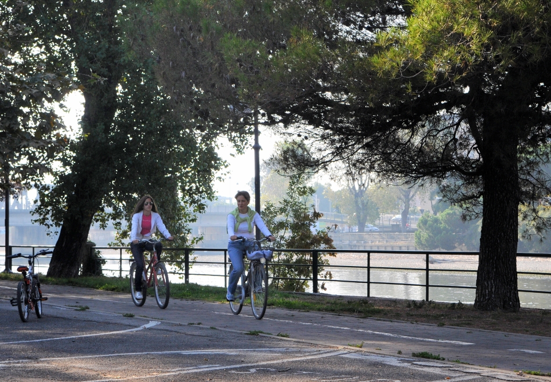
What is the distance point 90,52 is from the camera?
19.2 m

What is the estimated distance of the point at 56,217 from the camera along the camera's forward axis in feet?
67.8

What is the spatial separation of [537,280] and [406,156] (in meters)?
46.2

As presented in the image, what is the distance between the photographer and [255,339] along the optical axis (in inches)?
297

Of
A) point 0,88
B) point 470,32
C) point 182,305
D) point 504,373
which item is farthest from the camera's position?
point 0,88

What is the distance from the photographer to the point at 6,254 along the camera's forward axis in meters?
25.2

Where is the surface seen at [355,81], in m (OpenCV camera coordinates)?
(1.09, -1.49, 9.70)

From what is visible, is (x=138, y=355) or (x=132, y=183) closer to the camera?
(x=138, y=355)

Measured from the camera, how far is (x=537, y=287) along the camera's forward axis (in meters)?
55.9

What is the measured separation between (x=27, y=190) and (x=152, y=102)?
15.8 feet

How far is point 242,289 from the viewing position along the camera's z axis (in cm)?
1004

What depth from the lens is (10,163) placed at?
50.1ft

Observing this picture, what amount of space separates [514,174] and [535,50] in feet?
12.1

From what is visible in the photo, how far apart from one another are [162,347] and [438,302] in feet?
24.4

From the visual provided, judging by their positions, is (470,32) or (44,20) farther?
(44,20)

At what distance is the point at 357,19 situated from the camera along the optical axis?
10.9 m

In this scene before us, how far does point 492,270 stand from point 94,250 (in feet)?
44.1

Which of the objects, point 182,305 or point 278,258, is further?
point 278,258

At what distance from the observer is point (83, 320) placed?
9336 millimetres

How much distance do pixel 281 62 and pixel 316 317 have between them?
364 cm

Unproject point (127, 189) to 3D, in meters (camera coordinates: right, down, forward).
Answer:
(-4.03, -0.05, 19.42)

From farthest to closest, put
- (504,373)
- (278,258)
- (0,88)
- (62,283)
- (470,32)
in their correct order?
(278,258) > (62,283) > (0,88) > (470,32) > (504,373)

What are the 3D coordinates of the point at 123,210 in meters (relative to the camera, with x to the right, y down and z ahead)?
(-4.58, 0.58, 21.41)
